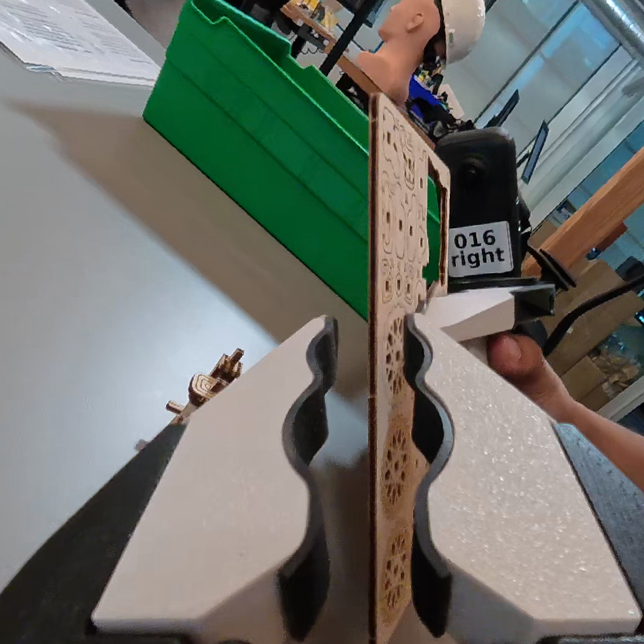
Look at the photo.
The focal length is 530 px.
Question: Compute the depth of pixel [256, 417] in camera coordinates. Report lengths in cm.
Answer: approximately 9.7 cm

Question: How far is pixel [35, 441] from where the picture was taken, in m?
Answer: approximately 0.180 m

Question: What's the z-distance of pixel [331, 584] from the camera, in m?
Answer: approximately 0.208 m

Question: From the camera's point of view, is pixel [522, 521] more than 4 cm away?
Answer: yes

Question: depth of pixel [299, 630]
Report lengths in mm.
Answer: approximately 72 mm

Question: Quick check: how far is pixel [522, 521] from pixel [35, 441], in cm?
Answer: approximately 16.3 cm

